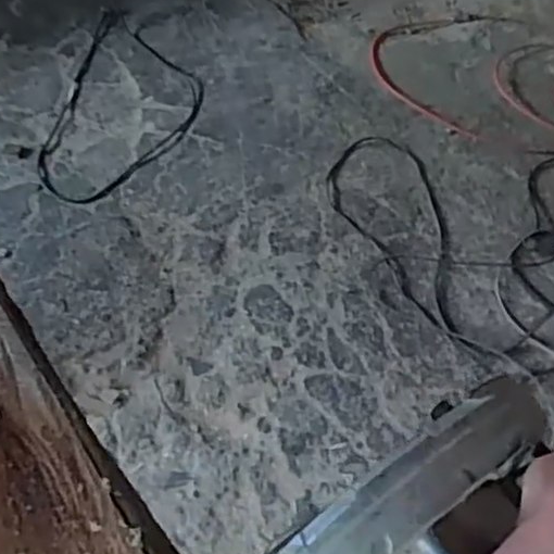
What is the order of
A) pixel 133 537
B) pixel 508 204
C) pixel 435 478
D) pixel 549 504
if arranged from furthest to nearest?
pixel 508 204 > pixel 133 537 > pixel 435 478 > pixel 549 504

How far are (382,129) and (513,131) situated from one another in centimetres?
29.5

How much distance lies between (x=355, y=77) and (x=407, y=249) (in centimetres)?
49.4

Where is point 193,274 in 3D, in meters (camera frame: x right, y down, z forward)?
(-0.167, -0.006, 1.447)

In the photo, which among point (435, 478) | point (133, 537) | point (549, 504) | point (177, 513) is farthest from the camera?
point (177, 513)

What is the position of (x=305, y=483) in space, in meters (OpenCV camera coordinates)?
(0.048, 0.346, 1.219)

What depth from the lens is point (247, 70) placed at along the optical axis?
170.1 cm

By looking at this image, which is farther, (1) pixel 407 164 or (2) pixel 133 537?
(1) pixel 407 164

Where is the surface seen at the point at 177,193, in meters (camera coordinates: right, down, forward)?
(-0.214, -0.179, 1.544)

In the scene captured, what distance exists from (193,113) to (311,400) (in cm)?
74.1

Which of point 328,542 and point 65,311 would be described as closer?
point 328,542

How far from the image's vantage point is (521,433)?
1.274 ft

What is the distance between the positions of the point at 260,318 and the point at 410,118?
2.059 feet

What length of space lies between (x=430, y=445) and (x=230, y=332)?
102.6 centimetres

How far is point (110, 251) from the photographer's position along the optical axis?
1.452 meters

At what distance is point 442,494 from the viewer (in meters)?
0.354

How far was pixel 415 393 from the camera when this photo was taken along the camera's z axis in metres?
1.298

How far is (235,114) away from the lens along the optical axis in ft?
5.341

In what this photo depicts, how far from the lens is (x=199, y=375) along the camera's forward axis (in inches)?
52.61

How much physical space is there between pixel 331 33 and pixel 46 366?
1.479 meters

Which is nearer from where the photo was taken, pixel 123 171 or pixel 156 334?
pixel 156 334

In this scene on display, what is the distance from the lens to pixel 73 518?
1.581ft

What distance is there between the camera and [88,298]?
4.559 feet
